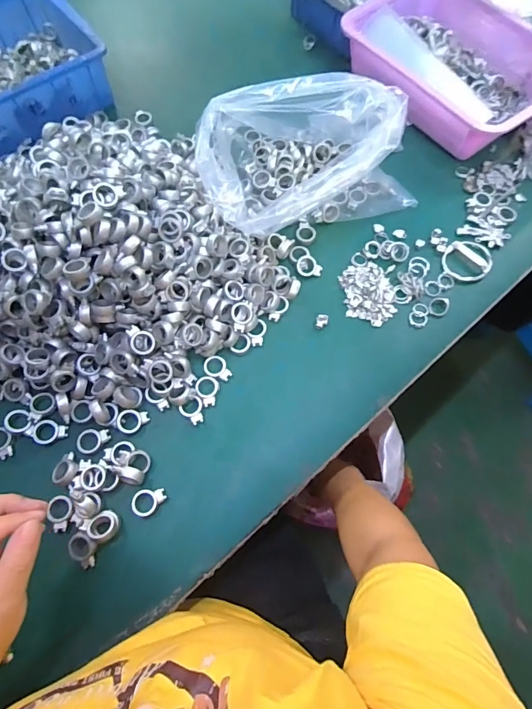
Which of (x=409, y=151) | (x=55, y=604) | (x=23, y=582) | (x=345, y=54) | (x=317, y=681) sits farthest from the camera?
(x=345, y=54)

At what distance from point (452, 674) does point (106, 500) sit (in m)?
0.338

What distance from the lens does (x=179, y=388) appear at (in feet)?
1.483

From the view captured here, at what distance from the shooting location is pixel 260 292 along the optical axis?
0.494m

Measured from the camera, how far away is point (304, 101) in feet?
1.426

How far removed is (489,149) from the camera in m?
0.603

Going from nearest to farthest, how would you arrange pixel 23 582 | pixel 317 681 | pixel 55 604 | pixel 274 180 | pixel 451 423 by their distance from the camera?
1. pixel 317 681
2. pixel 23 582
3. pixel 55 604
4. pixel 274 180
5. pixel 451 423

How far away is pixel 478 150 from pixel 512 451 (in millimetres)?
892

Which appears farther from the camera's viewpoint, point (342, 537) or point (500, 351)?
point (500, 351)

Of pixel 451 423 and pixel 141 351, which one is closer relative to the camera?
pixel 141 351

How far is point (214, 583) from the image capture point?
1.608 ft

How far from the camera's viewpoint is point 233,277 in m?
0.481

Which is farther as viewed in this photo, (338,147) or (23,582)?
(338,147)

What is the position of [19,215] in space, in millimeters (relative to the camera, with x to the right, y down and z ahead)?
(-276, -156, 443)

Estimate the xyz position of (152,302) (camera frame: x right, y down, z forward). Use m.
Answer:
(-0.127, -0.059, 0.444)

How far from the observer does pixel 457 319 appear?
495mm

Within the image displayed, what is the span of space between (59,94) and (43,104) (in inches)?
1.06

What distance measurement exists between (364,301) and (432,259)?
117 mm

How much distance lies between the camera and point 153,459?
441mm

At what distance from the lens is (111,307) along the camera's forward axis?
0.450m

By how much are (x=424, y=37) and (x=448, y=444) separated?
0.915 m

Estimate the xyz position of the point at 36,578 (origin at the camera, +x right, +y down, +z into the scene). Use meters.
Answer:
(-0.230, 0.225, 0.398)

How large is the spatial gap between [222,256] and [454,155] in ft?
1.293
